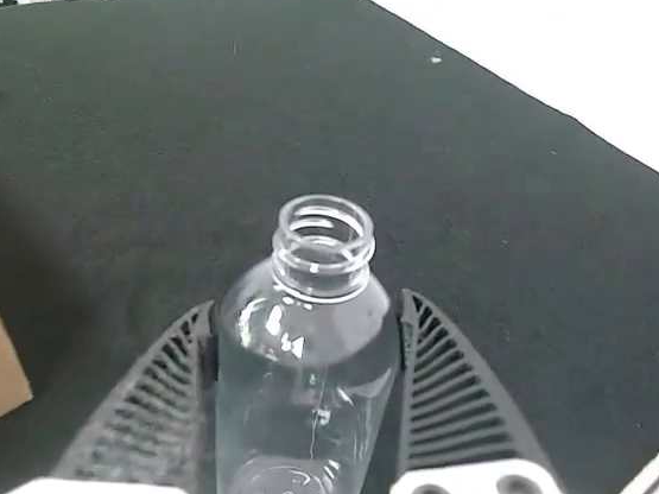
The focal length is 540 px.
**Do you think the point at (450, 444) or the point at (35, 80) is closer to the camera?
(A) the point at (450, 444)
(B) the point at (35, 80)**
(A)

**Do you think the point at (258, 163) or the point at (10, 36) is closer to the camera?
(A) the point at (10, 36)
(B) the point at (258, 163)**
(B)

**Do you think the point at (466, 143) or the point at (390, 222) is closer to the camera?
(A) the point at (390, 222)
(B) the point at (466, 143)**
(A)

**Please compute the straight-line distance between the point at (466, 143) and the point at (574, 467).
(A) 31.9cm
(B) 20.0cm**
(B)

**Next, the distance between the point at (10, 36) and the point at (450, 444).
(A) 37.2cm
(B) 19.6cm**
(A)

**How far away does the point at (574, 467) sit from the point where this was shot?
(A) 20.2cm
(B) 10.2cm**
(A)

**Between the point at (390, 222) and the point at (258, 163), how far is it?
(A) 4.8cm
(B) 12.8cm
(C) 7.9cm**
(C)

